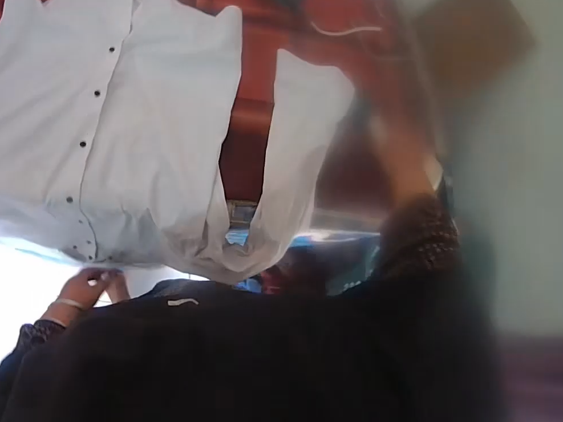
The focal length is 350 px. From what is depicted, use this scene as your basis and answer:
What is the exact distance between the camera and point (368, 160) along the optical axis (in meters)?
0.660

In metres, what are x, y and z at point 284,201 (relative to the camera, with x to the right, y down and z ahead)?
(0.004, -0.013, 0.519)

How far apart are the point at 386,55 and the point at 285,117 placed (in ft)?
1.084

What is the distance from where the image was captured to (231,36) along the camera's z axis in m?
0.549

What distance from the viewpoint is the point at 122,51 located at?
490mm

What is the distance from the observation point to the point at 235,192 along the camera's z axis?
517 millimetres

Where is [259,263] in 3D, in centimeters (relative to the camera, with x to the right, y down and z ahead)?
(-3.2, 7.8, 52.5)

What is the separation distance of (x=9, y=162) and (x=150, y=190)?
22.8 centimetres

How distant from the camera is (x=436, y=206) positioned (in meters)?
0.435

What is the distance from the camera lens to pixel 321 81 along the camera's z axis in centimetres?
58.3

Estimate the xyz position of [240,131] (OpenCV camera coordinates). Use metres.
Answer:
(-0.063, -0.123, 0.538)

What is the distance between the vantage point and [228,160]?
0.525 m

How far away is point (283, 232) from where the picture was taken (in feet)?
1.698

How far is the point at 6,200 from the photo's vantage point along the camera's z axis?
0.439 meters
